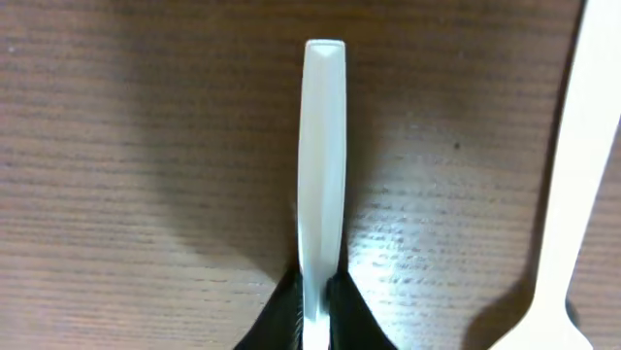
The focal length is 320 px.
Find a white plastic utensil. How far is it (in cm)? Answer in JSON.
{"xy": [322, 113], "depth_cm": 7.0}
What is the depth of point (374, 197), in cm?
8.2
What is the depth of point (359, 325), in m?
0.061
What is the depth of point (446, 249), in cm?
8.9
